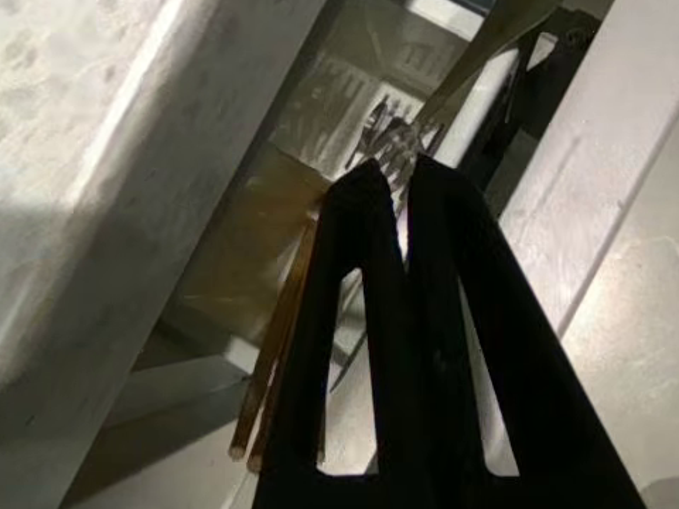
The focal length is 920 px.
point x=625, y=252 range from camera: 91.8 centimetres
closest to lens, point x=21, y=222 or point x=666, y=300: point x=21, y=222
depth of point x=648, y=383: 92.1 centimetres
